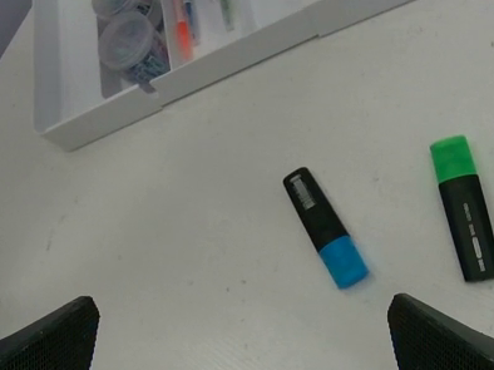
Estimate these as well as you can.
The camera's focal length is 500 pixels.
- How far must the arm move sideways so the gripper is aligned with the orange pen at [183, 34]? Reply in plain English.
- I'd say 6.5 cm to the left.
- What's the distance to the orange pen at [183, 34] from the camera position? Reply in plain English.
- I'd say 50.5 cm.
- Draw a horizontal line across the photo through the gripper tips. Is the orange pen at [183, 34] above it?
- Yes.
